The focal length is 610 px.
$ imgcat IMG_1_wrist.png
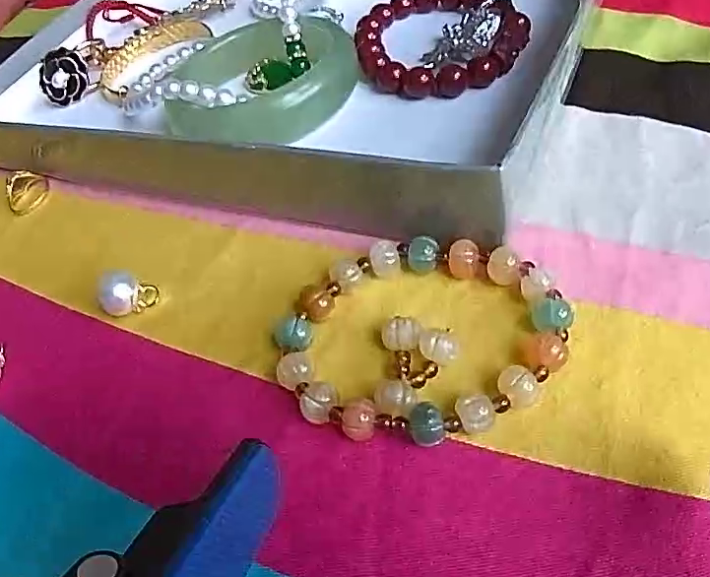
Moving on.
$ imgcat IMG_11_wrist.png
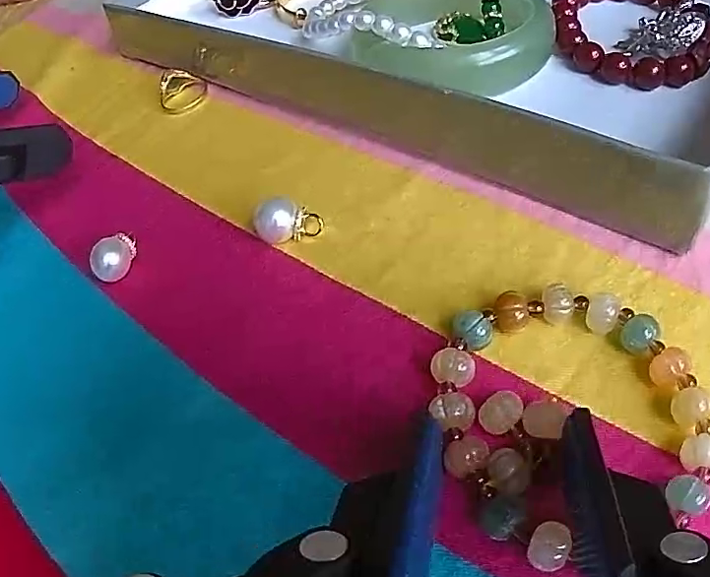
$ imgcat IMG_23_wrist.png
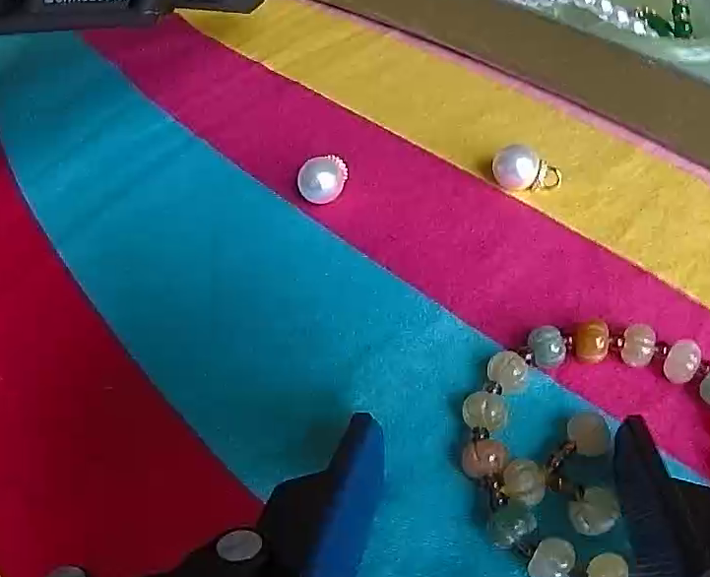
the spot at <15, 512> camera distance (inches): 5.2
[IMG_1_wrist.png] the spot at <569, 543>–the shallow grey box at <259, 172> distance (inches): 5.0
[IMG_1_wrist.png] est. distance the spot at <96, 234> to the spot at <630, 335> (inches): 7.2
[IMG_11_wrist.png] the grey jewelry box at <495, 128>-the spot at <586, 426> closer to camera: spot at <586, 426>
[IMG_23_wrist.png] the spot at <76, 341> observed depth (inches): 6.5
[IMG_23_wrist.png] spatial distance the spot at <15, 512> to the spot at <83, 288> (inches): 2.8
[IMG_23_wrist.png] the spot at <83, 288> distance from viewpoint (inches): 6.9
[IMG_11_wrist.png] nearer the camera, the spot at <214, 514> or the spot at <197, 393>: spot at <214, 514>
